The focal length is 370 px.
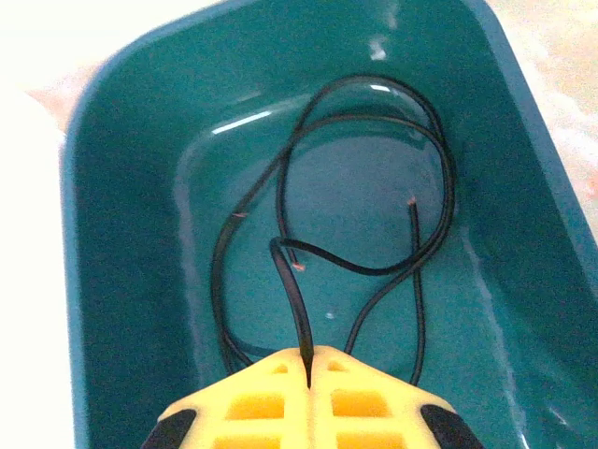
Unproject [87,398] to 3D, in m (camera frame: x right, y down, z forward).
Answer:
(-0.071, 0.057, 0.120)

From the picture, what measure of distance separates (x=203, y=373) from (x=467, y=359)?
0.119 metres

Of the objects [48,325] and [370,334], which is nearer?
[370,334]

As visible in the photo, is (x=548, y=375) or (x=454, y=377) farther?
(x=454, y=377)

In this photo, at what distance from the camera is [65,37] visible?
0.805 ft

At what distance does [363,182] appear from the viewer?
0.177 meters

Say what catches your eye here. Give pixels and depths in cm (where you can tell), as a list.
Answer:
- smooth teal tray (121,140): 16.0 cm
- black cable (297,309)

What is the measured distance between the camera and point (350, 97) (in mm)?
182

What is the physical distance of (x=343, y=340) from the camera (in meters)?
0.164

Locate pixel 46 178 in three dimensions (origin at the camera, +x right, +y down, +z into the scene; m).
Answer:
(-0.152, -0.028, 0.214)

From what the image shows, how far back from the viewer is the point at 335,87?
0.585 ft

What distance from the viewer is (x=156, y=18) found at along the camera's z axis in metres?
0.232

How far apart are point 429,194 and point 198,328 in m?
0.128

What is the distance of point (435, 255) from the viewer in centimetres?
16.2

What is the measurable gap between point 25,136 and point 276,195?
13.2cm

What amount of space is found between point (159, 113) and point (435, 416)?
164mm

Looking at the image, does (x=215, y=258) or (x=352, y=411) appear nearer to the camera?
(x=352, y=411)

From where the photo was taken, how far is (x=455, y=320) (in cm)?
15.5
